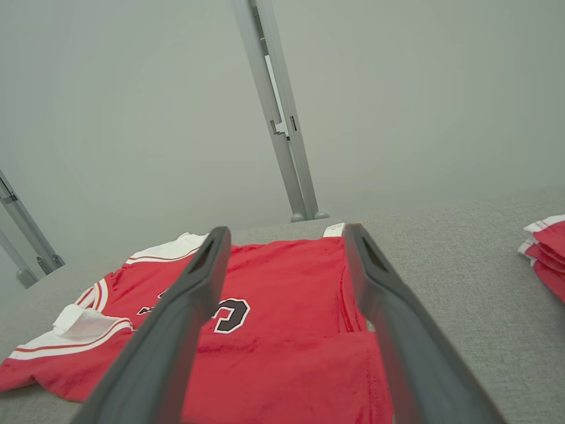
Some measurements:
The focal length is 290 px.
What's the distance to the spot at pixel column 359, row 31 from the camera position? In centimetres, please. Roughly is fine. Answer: 60
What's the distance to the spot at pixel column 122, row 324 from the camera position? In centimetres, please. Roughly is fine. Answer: 32
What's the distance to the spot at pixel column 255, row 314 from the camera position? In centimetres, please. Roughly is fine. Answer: 30
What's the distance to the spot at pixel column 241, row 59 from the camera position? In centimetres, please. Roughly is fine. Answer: 67
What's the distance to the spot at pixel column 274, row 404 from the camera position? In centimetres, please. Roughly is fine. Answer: 21
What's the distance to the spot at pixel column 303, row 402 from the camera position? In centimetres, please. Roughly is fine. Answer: 20
